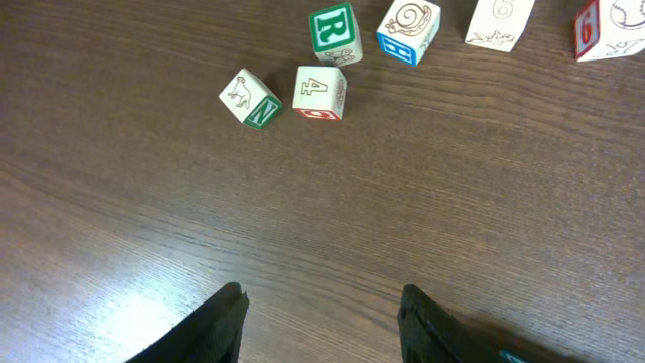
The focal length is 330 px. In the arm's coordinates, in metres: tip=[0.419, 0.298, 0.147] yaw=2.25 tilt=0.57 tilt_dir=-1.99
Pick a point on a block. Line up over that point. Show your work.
Block: at (247, 96)
Where the gripper would land: (378, 242)
Gap right in the picture ≈ -0.093 m
Gap up in the picture ≈ 0.108 m
Picture right, in the arm's axes = (cos(yaw), sin(yaw)) = (cos(2.25), sin(2.25)) = (-0.628, 0.778)
Picture up, in the arm's axes = (-sin(yaw), cos(yaw)) = (-0.778, -0.628)
Move = gap right × picture right + gap up × picture up = -0.093 × (-0.628, 0.778) + 0.108 × (-0.778, -0.628) = (-0.026, -0.140) m
Target = tip + move = (0.419, 0.298) + (-0.026, -0.140) = (0.393, 0.158) m
Length of the move = √((-0.026)² + (-0.140)²) = 0.142 m
Already lined up (within 0.02 m)? 0.142 ≥ 0.02, so no
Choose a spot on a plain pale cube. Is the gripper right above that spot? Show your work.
Plain pale cube: at (500, 15)
Where the gripper would land: (378, 242)
Gap right in the picture ≈ 0.079 m
Gap up in the picture ≈ 0.143 m
Picture right, in the arm's axes = (cos(yaw), sin(yaw)) = (cos(2.25), sin(2.25)) = (-0.628, 0.778)
Picture up, in the arm's axes = (-sin(yaw), cos(yaw)) = (-0.778, -0.628)
Move = gap right × picture right + gap up × picture up = 0.079 × (-0.628, 0.778) + 0.143 × (-0.778, -0.628) = (-0.161, -0.028) m
Target = tip + move = (0.419, 0.298) + (-0.161, -0.028) = (0.258, 0.270) m
Length of the move = √((-0.161)² + (-0.028)²) = 0.163 m
Lined up (within 0.02 m)? 0.163 ≥ 0.02, so no
